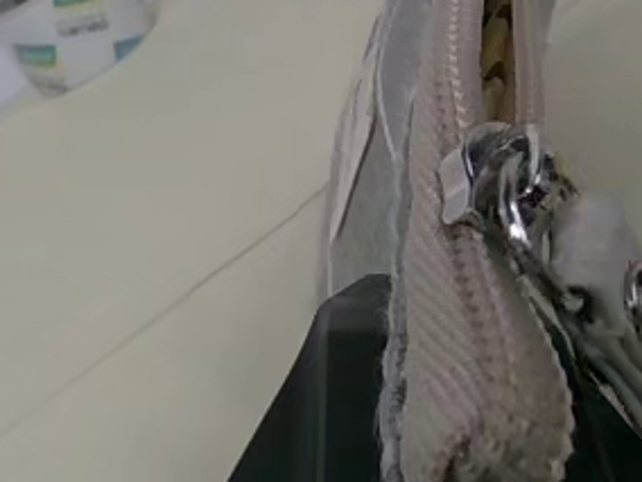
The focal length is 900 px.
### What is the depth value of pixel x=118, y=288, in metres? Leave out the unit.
0.314

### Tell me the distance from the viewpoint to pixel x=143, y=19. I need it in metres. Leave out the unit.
0.542

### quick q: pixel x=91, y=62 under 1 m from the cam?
Yes.

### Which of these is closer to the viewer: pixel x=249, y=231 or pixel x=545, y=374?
pixel x=545, y=374

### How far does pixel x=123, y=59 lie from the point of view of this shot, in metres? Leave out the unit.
0.530

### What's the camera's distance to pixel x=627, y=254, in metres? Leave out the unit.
0.067

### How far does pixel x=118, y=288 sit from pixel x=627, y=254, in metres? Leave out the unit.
0.264

